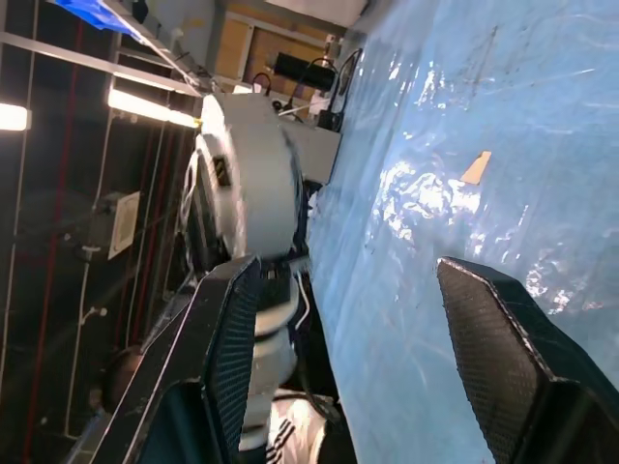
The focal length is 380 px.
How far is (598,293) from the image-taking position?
14.2 cm

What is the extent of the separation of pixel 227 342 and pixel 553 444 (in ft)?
0.186

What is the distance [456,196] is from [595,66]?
106 millimetres

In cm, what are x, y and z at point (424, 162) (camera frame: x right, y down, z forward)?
(9.9, -5.9, 32.3)

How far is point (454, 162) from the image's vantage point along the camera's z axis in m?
0.277

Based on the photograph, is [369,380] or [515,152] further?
[369,380]

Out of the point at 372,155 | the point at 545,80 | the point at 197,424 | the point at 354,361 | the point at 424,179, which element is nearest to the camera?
the point at 197,424

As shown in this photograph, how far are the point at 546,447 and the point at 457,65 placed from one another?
1.029 ft

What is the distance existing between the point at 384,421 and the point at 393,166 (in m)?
0.244

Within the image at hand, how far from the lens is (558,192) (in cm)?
17.2

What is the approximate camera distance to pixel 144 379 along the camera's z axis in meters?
0.062

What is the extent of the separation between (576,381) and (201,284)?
0.068 metres

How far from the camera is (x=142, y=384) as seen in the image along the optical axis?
61mm

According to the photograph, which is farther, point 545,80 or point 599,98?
point 545,80

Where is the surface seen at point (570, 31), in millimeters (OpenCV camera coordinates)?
(134, -103, 194)

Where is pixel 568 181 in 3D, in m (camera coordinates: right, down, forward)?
(0.116, -0.023, 0.169)

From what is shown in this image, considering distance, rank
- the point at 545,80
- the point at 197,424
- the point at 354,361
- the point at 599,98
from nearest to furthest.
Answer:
the point at 197,424, the point at 599,98, the point at 545,80, the point at 354,361

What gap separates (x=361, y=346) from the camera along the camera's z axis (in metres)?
0.358

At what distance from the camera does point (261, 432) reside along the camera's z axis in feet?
0.979

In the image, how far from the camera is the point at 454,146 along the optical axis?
0.282 m

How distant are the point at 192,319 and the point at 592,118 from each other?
18.5 centimetres

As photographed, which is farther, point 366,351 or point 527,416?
point 366,351

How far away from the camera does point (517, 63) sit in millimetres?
230
